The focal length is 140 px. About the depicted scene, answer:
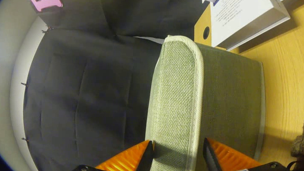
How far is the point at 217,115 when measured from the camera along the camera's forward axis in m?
0.145

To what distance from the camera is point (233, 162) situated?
75 mm

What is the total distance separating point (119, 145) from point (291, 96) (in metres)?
0.997

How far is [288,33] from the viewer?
4.39 inches

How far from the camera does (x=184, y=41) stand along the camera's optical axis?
0.450ft

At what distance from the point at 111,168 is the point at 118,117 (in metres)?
0.886

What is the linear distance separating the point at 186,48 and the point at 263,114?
168mm

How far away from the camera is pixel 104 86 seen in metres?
0.970

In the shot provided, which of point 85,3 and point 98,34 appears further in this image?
point 98,34

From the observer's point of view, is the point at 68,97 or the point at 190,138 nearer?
the point at 190,138

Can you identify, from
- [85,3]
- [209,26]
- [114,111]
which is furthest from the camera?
[114,111]

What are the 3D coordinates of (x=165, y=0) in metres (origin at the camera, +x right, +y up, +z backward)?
(0.043, 0.465, -0.542)

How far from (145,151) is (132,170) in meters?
0.036

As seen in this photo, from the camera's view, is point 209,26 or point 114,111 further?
point 114,111

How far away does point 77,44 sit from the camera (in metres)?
1.037

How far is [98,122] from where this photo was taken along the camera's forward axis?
0.926 m

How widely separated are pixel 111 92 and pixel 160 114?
0.873 m

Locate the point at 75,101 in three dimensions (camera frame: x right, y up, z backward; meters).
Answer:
(-0.604, -0.139, -0.965)

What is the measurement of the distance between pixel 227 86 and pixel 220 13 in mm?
172

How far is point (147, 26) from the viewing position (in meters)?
0.827

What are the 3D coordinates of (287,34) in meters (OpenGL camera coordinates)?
(0.192, 0.091, -0.116)

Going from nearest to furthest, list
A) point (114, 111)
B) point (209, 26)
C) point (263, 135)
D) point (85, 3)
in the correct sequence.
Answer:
point (263, 135), point (209, 26), point (85, 3), point (114, 111)

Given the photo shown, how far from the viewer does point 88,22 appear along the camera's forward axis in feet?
2.862
